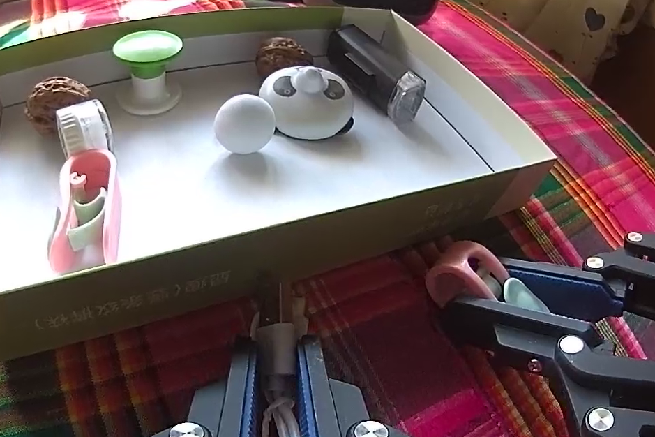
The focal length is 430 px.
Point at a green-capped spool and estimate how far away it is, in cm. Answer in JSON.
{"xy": [144, 49], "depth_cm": 17.6}
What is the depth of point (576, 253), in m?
0.184
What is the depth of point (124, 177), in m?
0.168
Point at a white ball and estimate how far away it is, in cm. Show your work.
Location: (245, 119)
Endpoints: (213, 124), (275, 124)
Span in the image = 275 - 213 = 62 px
Physical span ~ 2.6 cm
Distance = focal length * physical span / span in the image = 430 * 2.6 / 62 = 18.0 cm
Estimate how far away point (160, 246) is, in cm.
15.1
